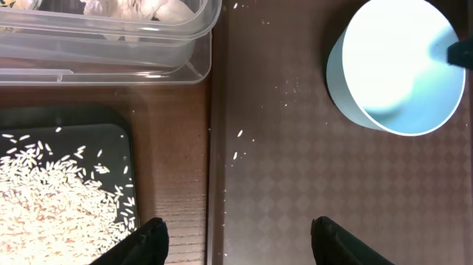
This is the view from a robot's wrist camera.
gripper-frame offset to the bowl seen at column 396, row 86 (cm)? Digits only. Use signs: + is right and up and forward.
(+16.0, +1.0, +18.1)
